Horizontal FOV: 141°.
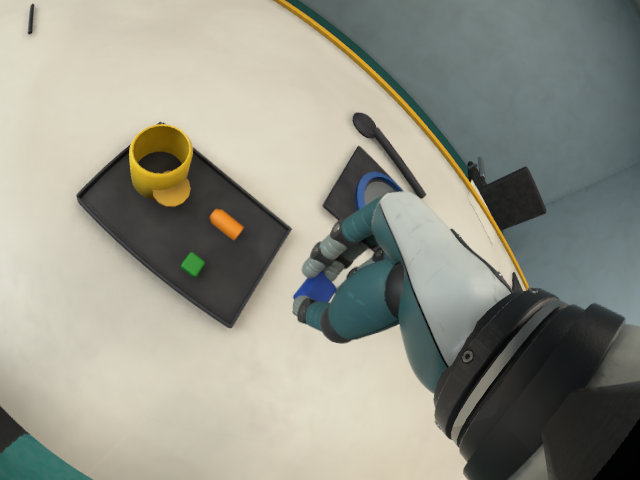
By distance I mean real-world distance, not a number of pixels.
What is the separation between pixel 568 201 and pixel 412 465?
4367 mm

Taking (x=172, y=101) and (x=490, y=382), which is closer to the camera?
(x=490, y=382)

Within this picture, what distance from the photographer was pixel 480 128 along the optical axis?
279.1cm

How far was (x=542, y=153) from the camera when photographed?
2.519 m

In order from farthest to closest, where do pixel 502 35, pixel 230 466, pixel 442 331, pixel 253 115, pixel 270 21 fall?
pixel 502 35, pixel 270 21, pixel 253 115, pixel 230 466, pixel 442 331

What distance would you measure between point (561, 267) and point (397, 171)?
3458 mm

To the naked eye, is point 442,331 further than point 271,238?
No

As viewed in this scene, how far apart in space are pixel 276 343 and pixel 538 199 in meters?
1.998

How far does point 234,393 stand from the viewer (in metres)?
0.234

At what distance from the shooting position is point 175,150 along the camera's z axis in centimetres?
25.6

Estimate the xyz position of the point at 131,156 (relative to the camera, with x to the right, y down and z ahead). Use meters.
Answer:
(-0.178, -0.079, 0.191)

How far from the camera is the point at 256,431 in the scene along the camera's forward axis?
229 mm

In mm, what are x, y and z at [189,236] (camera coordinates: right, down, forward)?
(-139, -4, 253)

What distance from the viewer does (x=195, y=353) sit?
227 mm

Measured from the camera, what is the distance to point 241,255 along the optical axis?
0.281 meters

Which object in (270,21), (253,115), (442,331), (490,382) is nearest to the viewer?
(490,382)

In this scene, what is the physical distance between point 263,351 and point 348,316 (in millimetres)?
200

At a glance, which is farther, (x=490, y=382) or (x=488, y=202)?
(x=488, y=202)

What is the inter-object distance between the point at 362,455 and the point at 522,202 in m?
1.934

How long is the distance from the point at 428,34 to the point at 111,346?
11.626 ft

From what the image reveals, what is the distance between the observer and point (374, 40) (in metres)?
2.514

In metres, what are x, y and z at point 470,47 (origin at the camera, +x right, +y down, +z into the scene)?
(1.756, -2.246, 2.072)

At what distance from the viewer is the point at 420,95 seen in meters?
2.855
